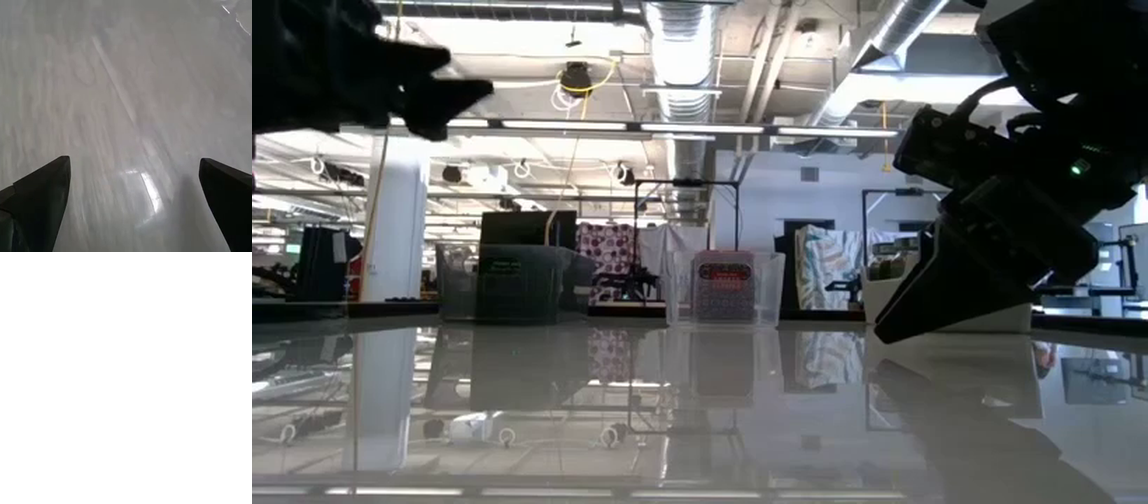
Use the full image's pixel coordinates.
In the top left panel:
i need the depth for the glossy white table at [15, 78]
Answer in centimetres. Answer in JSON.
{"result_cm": 14.7}
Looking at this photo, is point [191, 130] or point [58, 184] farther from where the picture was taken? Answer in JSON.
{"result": "point [191, 130]"}
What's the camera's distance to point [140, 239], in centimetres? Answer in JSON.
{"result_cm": 10.6}
